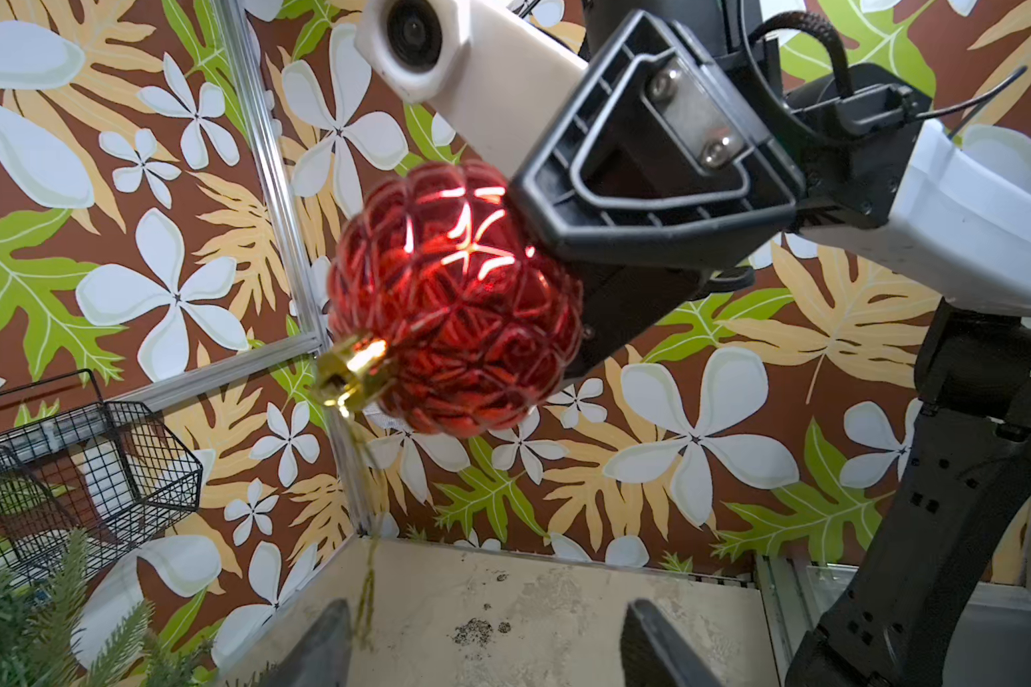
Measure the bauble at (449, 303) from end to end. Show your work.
Real size: about 4.8 cm
Endpoints: (371, 196), (528, 411)
Size in pixels = sqrt((528 - 371)^2 + (411 - 196)^2) = 266 px
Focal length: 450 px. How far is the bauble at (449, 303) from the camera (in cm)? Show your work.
Distance = focal length * real size / size in pixels = 450 * 4.8 / 266 = 8.1 cm
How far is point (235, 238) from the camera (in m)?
0.731
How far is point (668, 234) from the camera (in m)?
0.094
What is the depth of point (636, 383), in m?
0.657
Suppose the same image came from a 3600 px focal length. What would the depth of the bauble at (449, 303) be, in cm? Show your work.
Distance = focal length * real size / size in pixels = 3600 * 4.8 / 266 = 65.0 cm
